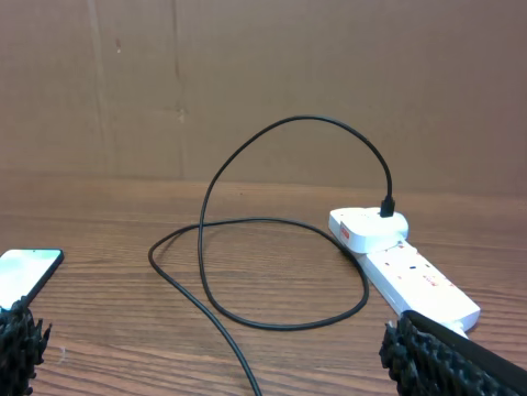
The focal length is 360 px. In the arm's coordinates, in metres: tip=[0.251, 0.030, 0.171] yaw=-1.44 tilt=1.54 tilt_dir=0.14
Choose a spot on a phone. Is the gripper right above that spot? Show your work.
Phone: pixel (12, 279)
Going straight down, the gripper lands: below the image
Offset right in the image ≈ -0.237 m
Offset up in the image ≈ 0.236 m
Image right, in the arm's axes = (cos(yaw), sin(yaw)) = (cos(-1.44), sin(-1.44)) = (0.130, -0.991)
Image up, in the arm's axes = (-sin(yaw), cos(yaw)) = (0.991, 0.130)
Move = offset right * image right + offset up * image up = -0.237 * (0.130, -0.991) + 0.236 * (0.991, 0.130) = (0.203, 0.266) m
Goal = tip + move = (0.251, 0.030) + (0.203, 0.266) = (0.454, 0.296) m
Length of the move = sqrt(0.203^2 + 0.266^2) = 0.335 m
Lined up (within 0.02 m)? 0.335 >= 0.02, so no
